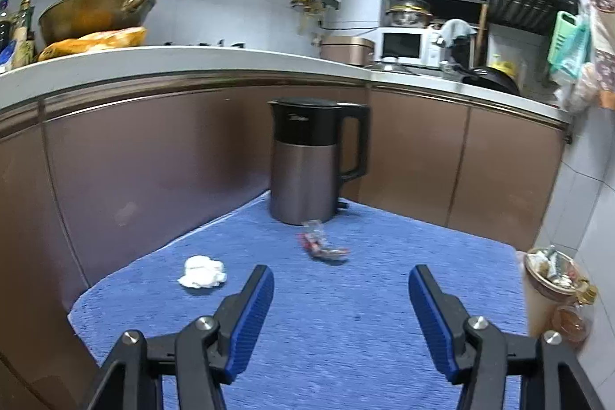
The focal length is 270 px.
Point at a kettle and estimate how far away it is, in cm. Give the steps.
Pixel: (307, 178)
Edge pixels: (271, 161), (367, 161)
Size in the image = 367 - 271 = 96 px
Actual size ≈ 19.2 cm
Depth = focal length * actual size / size in the image = 270 * 19.2 / 96 = 54.0 cm
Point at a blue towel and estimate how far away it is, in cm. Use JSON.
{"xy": [341, 390], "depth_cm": 22.9}
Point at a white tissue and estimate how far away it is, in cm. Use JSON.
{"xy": [203, 272], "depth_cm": 34.0}
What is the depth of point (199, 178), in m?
0.47
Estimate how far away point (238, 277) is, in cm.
37.9
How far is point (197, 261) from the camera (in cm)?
35.3
